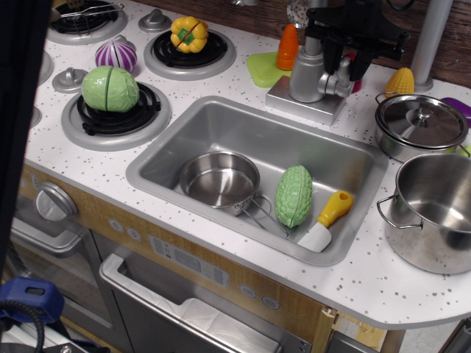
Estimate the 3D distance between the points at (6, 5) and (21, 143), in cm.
4.9
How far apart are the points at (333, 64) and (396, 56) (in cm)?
6.6
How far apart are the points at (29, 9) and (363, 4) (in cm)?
34.0
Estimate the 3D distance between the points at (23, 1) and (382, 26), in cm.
37.7
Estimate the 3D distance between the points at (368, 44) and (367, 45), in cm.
0.5
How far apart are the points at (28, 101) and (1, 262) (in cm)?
6.8
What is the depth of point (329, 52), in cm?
47.1
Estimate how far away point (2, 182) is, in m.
0.163
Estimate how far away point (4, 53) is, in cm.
14.2
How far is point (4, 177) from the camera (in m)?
0.163
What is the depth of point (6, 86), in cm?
14.8
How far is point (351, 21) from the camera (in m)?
0.431
